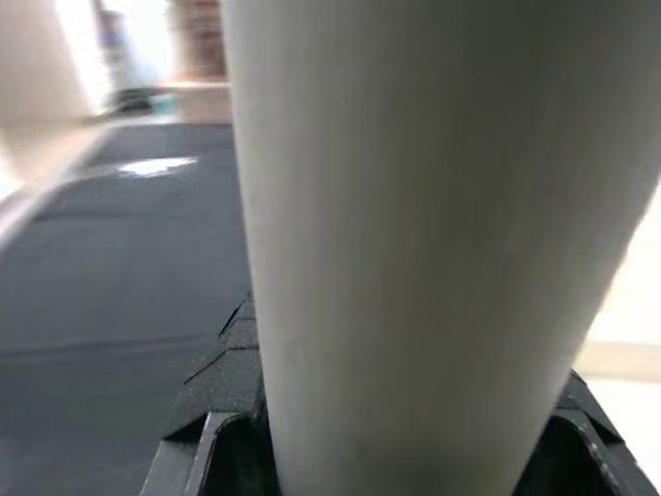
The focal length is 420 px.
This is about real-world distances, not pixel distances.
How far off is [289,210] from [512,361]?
0.035 meters

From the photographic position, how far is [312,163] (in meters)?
0.046

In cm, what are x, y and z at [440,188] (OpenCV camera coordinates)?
(1.2, -0.6, 4.4)

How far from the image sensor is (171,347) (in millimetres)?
313

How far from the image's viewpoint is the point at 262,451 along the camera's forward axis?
0.062 metres

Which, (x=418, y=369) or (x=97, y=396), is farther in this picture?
(x=97, y=396)

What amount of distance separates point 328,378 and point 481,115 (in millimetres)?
39

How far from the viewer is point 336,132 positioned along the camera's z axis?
0.044 metres

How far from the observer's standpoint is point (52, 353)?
0.309 m

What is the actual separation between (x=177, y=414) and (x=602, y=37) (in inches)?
2.69

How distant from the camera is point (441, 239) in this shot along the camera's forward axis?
4.7cm

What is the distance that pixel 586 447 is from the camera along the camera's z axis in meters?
0.061

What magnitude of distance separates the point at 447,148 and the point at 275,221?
0.074ft

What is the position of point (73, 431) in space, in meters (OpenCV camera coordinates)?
(-0.160, 0.118, 0.260)

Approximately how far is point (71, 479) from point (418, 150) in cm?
28.6

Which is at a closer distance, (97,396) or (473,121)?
(473,121)

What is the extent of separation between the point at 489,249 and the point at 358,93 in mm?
22

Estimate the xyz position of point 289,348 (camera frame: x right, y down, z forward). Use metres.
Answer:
(-0.006, 0.015, 0.060)

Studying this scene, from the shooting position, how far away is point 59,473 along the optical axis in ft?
0.783

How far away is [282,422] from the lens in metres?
0.061
